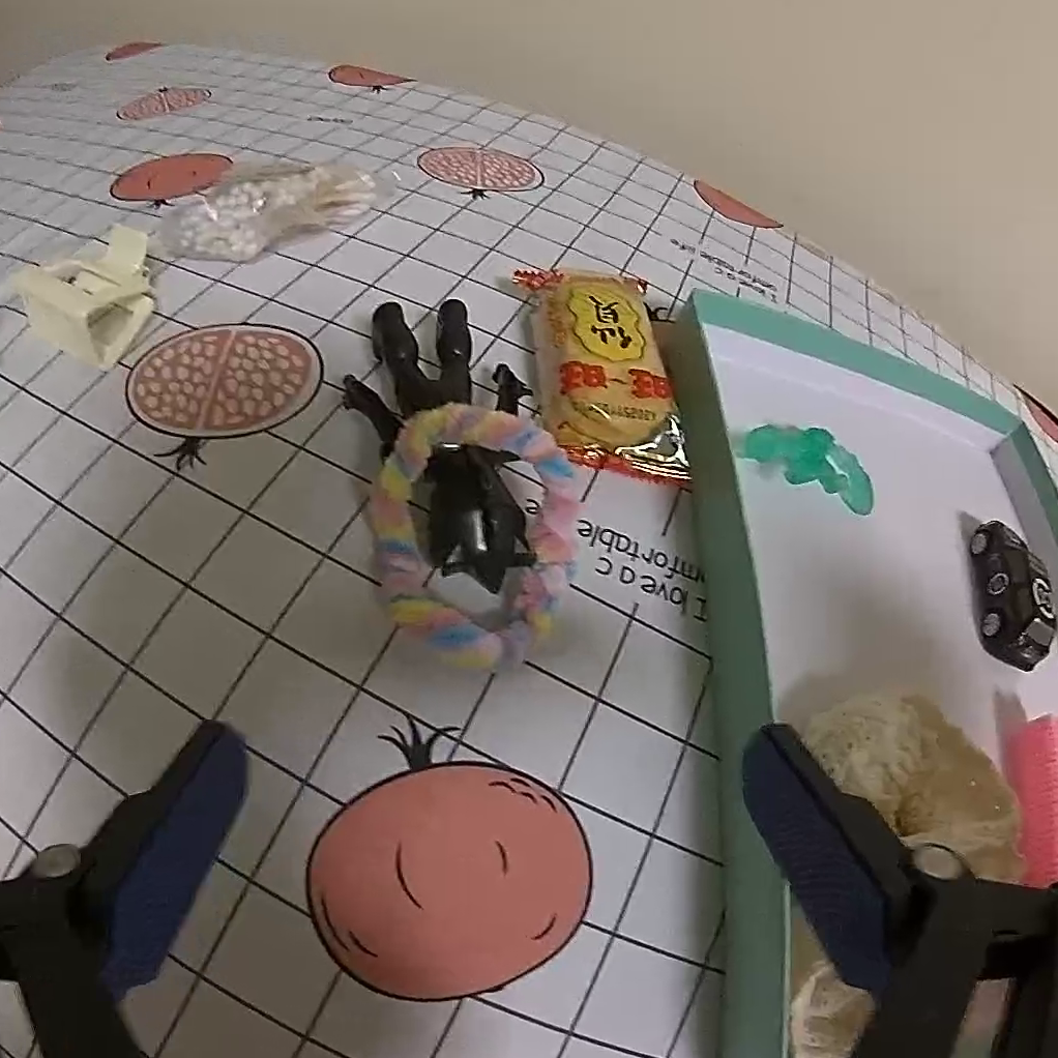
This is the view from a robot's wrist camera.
Query: An arm moving in from the image's left side grabs the first object it reaches horizontally. Which is it, the green toy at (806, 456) or the pastel scrunchie?
Result: the pastel scrunchie
Query: Sorting the green toy and the pastel scrunchie by pixel x in descending order, which comes first, the pastel scrunchie or the green toy?
Result: the green toy
